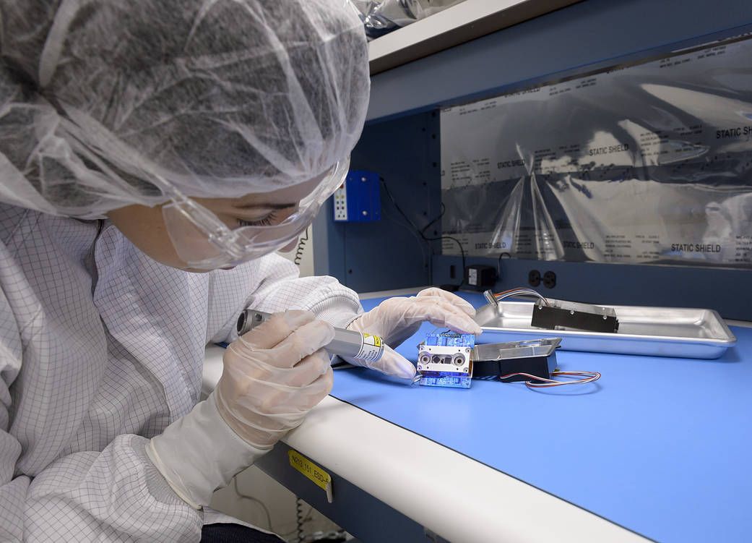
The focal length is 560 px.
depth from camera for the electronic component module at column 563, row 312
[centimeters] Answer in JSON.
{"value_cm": 66.1}

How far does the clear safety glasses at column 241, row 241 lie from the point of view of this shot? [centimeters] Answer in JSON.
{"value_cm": 40.8}

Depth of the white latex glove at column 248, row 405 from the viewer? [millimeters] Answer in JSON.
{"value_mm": 474}

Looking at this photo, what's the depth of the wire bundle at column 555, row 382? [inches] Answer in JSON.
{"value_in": 20.5}

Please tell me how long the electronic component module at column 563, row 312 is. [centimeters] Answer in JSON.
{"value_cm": 16.4}

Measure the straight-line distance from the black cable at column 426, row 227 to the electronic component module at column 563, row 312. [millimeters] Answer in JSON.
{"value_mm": 537}

